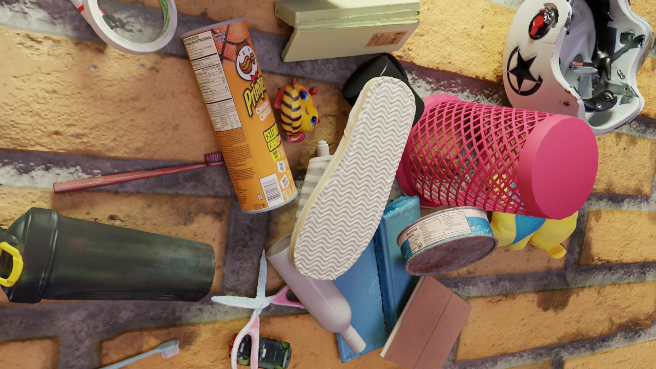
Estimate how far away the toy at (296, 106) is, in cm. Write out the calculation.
Edges: (296, 78), (296, 142)
Physical size: about 8.1 cm
Size in pixels = 142 - 78 = 64 px
Focal length: about 470 px
Depth = focal length * physical size / size in pixels = 470 * 8.1 / 64 = 59.5 cm
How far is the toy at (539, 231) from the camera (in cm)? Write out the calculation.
Edges: (489, 223), (576, 222)
Physical size: about 15.5 cm
Size in pixels = sqrt((576 - 489)^2 + (223 - 222)^2) = 87 px
Depth = focal length * physical size / size in pixels = 470 * 15.5 / 87 = 83.7 cm
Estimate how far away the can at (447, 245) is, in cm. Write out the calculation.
Edges: (401, 254), (490, 225)
Physical size: about 12.9 cm
Size in pixels = sqrt((490 - 401)^2 + (254 - 225)^2) = 94 px
Depth = focal length * physical size / size in pixels = 470 * 12.9 / 94 = 64.5 cm
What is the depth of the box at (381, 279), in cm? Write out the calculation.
Edges: (419, 199), (339, 353)
Physical size: about 26.3 cm
Size in pixels = sqrt((419 - 339)^2 + (353 - 199)^2) = 174 px
Depth = focal length * physical size / size in pixels = 470 * 26.3 / 174 = 71.0 cm
